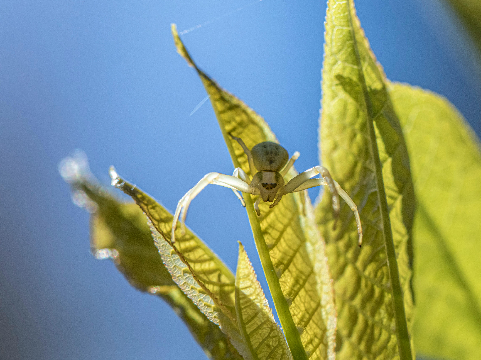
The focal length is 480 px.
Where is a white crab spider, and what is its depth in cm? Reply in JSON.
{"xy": [267, 181], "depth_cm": 4.6}
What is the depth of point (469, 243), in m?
0.041
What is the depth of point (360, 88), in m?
0.033
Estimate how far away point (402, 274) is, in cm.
3.4
